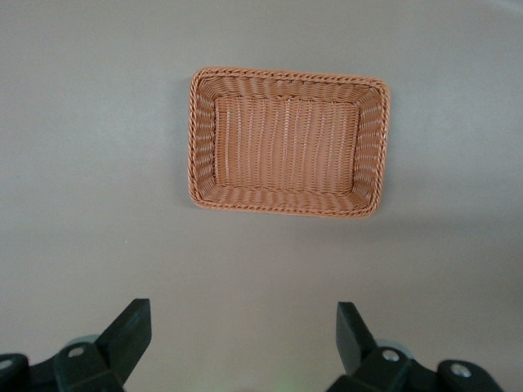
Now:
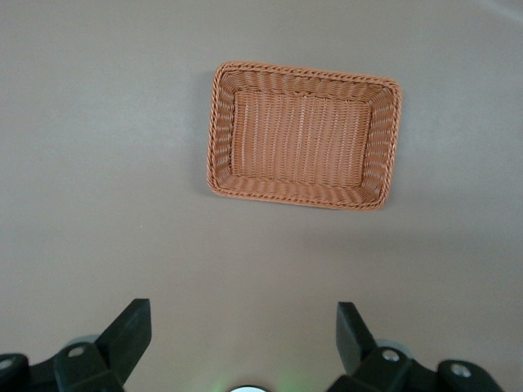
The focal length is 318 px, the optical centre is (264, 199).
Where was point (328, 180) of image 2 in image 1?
[317, 186]
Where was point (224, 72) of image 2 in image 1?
[201, 79]
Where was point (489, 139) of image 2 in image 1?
[485, 136]
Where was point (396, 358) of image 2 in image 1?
on the gripper
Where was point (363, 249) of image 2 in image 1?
[357, 256]
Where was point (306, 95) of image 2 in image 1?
[289, 99]
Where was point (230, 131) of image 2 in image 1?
[211, 140]
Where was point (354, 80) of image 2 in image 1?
[338, 81]
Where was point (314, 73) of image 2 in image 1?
[296, 76]
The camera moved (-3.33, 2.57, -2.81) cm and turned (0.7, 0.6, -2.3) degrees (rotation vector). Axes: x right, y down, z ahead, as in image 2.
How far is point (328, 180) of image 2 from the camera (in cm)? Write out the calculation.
Same point in image 1: (317, 186)
Lens distortion: small
Without the rotation = (317, 186) rotated by (-0.7, -0.6, 2.3) degrees = (314, 192)
Disparity in x = 314 - 328 = -14 px
Pixels from centre = 314 - 264 = 50 px
Depth = (focal length * move right - pixels from centre * move ahead) / disparity = (318 * (-3.33) - 50 * (-2.81)) / (-14) = (-1058.94 - (-140.5)) / (-14) = -918.44 / (-14) = 65.6 cm
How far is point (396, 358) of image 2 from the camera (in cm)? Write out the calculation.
Same point in image 1: it moves with the camera, so can't triangulate
Estimated depth: about 10.3 cm
